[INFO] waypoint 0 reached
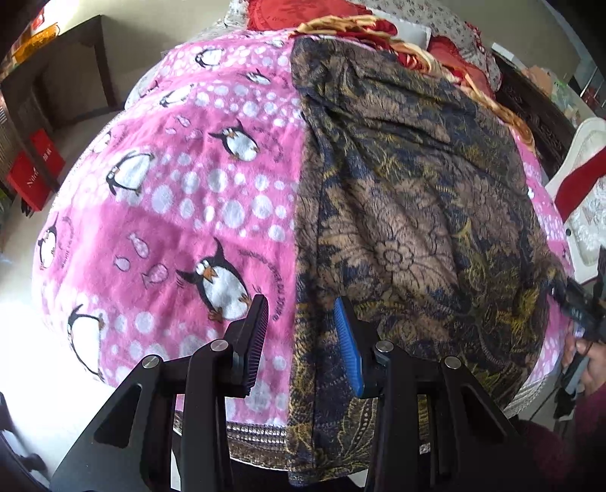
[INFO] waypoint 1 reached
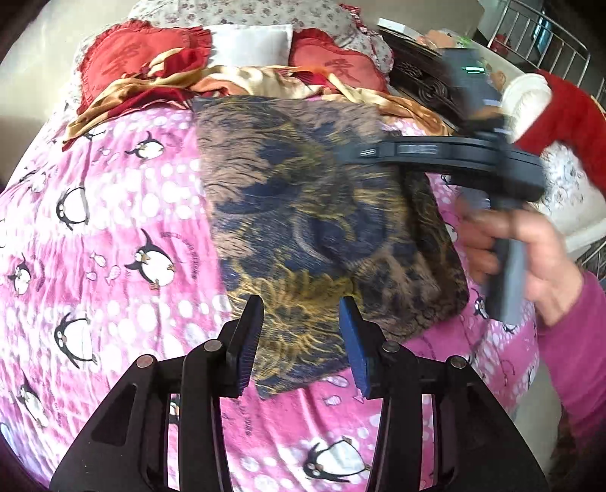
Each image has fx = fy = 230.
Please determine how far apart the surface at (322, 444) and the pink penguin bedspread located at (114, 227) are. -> 275 millimeters.
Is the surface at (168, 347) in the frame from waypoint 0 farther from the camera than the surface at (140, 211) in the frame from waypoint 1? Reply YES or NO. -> NO.
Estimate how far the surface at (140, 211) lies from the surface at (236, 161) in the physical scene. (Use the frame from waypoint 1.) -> 114 millimeters.
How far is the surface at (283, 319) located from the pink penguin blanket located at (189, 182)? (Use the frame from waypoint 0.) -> 134 millimeters.
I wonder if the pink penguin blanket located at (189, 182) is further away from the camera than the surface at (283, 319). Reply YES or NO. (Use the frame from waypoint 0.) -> YES.
